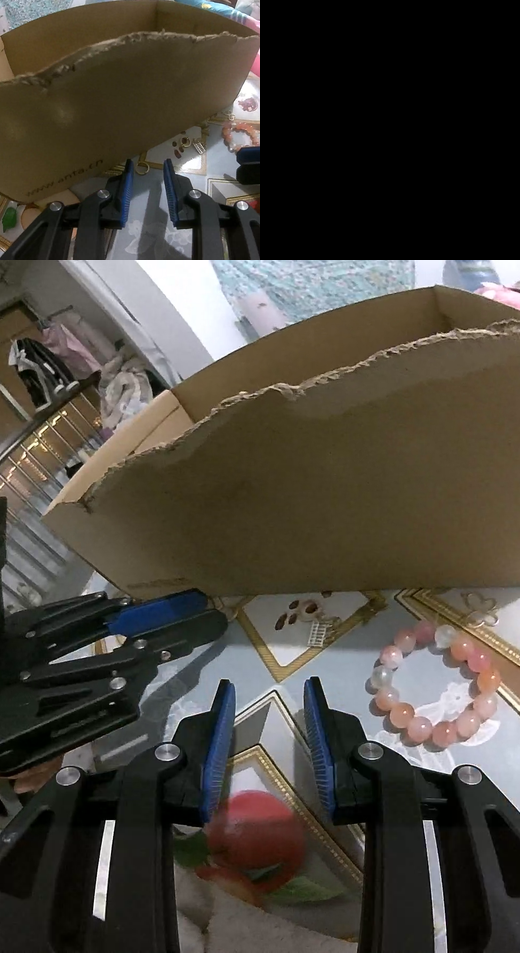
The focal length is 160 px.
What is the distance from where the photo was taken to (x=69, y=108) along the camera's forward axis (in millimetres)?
70

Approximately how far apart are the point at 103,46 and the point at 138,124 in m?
0.063

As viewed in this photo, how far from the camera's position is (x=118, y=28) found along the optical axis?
242 millimetres

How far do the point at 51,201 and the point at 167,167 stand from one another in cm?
10.7

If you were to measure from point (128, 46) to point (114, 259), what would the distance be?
138 millimetres

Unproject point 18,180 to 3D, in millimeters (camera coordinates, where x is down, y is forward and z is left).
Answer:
(34, 85, 78)

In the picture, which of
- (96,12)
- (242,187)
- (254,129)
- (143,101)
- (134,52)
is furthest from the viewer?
(96,12)

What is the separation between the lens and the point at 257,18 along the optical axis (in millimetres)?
656

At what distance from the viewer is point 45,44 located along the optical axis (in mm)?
202

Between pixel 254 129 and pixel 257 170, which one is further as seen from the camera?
pixel 254 129

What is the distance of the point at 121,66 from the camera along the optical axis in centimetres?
6.7

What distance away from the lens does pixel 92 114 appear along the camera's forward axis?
3.15 inches

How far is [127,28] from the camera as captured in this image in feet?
0.821

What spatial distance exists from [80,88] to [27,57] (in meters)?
0.226

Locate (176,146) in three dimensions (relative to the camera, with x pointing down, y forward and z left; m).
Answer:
(0.017, 0.154, -0.047)

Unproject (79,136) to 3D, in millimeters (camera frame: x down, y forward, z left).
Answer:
(4, 88, 29)

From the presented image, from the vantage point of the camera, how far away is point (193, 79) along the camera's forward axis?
0.101 meters

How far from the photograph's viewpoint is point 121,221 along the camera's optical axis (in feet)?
0.220

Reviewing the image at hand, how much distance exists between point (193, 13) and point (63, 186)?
0.283 metres

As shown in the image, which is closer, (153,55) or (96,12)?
(153,55)

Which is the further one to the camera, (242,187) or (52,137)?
(242,187)

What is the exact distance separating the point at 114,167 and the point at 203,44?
0.401 feet

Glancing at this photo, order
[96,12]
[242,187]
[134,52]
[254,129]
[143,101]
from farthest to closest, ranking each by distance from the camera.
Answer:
[96,12]
[254,129]
[242,187]
[143,101]
[134,52]
